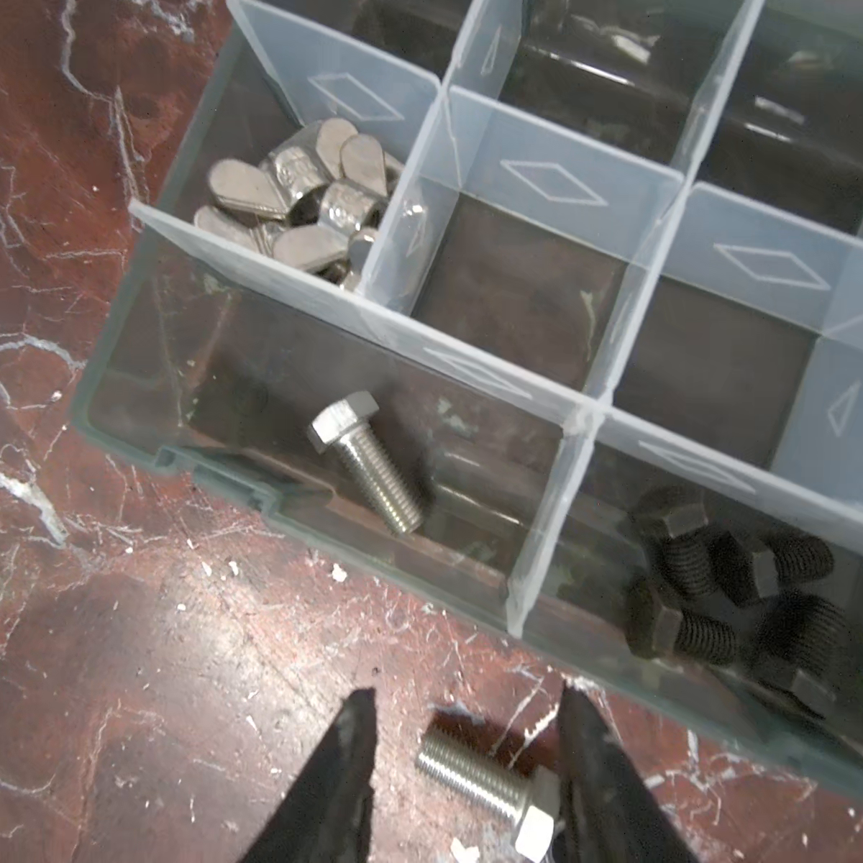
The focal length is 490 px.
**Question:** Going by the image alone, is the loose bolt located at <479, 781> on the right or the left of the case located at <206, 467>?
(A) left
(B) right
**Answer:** (B)

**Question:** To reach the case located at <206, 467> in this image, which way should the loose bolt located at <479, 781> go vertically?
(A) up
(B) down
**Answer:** (A)

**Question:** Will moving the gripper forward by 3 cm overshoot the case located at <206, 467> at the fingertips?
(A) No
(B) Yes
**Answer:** (A)

